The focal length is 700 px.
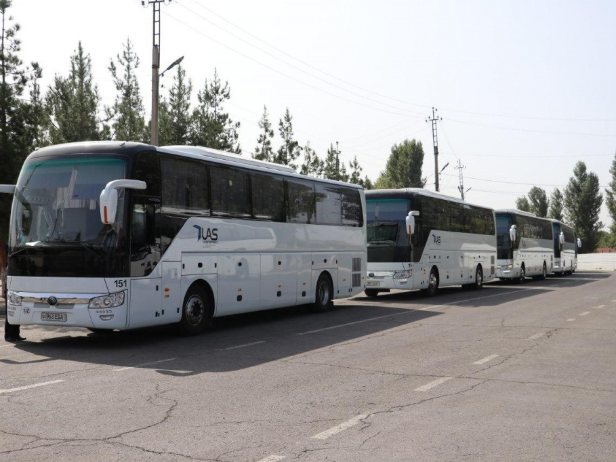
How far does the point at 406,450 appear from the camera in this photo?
552 cm

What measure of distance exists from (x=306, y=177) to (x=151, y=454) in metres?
13.0

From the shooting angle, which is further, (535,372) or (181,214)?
(181,214)

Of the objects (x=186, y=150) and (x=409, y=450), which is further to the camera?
(x=186, y=150)

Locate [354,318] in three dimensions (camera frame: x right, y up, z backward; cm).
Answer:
(115, -214, -1710)

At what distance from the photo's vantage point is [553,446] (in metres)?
5.65

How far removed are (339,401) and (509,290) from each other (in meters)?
24.0

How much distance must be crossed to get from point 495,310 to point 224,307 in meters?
8.58

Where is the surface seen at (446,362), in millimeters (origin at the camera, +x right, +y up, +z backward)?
(1997, -1904, -10052)

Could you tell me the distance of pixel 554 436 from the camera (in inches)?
235

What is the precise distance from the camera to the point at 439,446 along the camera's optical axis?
5.66 metres

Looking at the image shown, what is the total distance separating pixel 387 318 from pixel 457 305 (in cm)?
477

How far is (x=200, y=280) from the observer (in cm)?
1347

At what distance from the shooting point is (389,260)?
2338cm

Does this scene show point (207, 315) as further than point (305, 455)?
Yes

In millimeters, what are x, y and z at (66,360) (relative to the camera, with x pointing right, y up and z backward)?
(-3634, -1945, -10512)

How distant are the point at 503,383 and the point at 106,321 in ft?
20.9

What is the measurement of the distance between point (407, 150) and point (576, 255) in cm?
2493

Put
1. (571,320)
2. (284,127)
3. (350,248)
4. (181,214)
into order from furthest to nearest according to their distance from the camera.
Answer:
(284,127), (350,248), (571,320), (181,214)

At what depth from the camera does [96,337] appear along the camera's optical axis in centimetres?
1346

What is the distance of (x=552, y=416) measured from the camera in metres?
6.71

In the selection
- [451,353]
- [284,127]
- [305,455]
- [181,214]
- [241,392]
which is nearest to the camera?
[305,455]

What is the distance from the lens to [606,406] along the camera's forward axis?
7183mm
